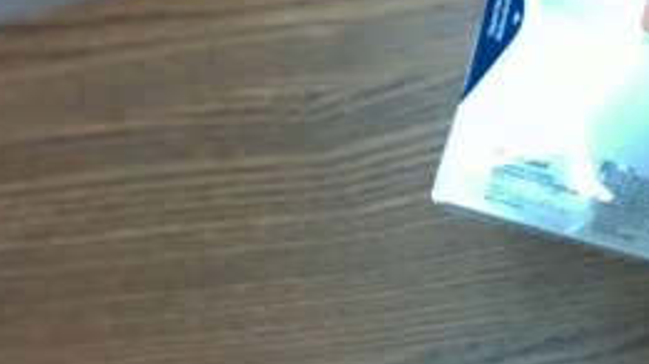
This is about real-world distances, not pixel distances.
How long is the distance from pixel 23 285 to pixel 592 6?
0.742ft

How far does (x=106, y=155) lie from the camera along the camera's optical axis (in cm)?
29.8

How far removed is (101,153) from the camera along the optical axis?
0.299 m

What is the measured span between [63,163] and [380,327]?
0.124 m

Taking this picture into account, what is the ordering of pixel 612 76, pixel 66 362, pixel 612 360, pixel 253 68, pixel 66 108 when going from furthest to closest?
pixel 66 362, pixel 66 108, pixel 253 68, pixel 612 360, pixel 612 76

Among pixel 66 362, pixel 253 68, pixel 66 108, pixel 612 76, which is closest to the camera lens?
pixel 612 76

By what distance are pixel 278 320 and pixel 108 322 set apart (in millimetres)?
63

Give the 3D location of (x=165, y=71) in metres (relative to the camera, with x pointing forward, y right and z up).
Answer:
(0.285, -0.051, 0.038)

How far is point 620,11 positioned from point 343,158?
10.7 centimetres

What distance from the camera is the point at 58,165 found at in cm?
30.5

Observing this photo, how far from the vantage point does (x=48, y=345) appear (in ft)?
1.053

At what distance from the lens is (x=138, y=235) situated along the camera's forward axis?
300 mm

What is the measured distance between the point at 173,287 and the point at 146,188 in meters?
0.036

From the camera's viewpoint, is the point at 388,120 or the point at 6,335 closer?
the point at 388,120

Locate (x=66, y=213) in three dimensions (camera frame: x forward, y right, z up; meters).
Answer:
(0.308, -0.087, -0.010)

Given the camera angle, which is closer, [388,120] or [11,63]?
[388,120]

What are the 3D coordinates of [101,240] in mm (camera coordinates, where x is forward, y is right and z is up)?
(305, -75, -20)

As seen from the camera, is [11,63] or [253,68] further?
[11,63]

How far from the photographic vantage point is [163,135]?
0.290 m

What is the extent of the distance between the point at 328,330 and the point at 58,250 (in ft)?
0.331

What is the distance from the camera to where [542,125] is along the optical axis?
8.12 inches

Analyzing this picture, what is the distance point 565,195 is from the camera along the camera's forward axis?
20.7 centimetres

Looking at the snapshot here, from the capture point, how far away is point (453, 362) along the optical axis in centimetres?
27.0
